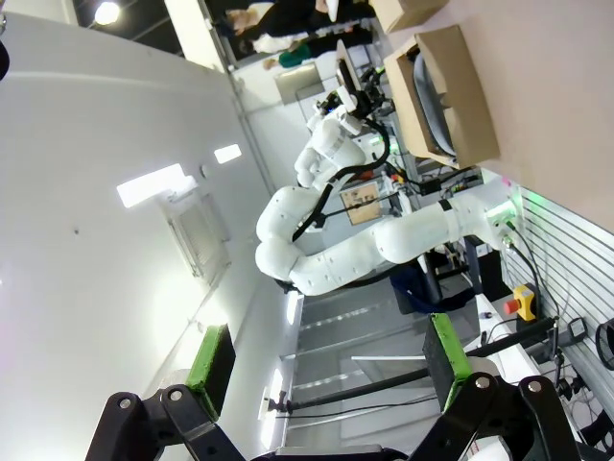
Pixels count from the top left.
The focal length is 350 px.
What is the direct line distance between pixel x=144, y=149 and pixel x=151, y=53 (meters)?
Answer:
It comes to 1.26 m.
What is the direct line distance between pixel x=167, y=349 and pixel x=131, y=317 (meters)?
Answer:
It comes to 0.37 m.
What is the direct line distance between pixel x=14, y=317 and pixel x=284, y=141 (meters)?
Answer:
It comes to 4.65 m.
